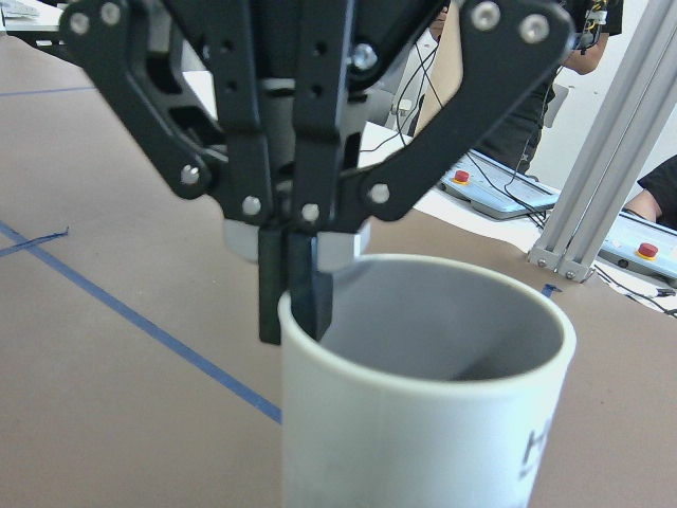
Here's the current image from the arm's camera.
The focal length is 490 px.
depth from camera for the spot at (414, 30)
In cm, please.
11.4 cm
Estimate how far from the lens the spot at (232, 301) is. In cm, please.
42.2 cm
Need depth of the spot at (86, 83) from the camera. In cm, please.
87.3 cm
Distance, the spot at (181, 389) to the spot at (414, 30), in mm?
287 mm
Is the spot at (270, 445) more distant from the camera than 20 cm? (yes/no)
yes
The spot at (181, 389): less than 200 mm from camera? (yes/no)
no
